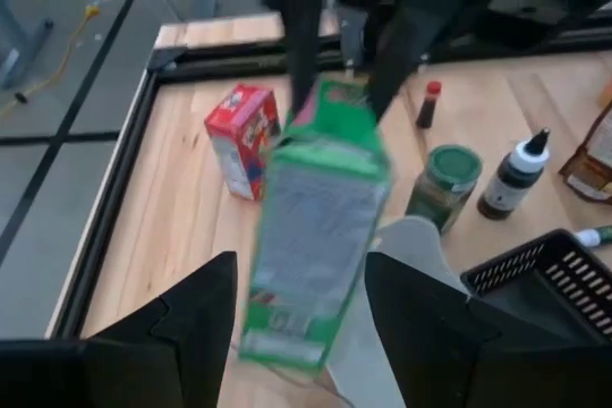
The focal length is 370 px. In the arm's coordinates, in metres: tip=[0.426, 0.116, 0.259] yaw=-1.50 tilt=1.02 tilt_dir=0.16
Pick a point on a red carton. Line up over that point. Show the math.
Red carton: pixel (240, 124)
Spot straight below the gripper: (314, 326)
Offset right in the image ≈ -0.059 m
Offset up in the image ≈ 0.236 m
Image right, in the arm's axes = (cos(yaw), sin(yaw)) = (cos(-1.50), sin(-1.50)) = (0.071, -0.997)
Image up, in the arm's axes = (-sin(yaw), cos(yaw)) = (0.997, 0.071)
Move = offset right × image right + offset up × image up = -0.059 × (0.071, -0.997) + 0.236 × (0.997, 0.071) = (0.231, 0.076) m
New position = tip + move = (0.426, 0.116) + (0.231, 0.076) = (0.657, 0.192) m
Distance to move = √(0.231² + 0.076²) = 0.243 m
Lined up before the move (within 0.02 m)? 0.243 ≥ 0.02, so no
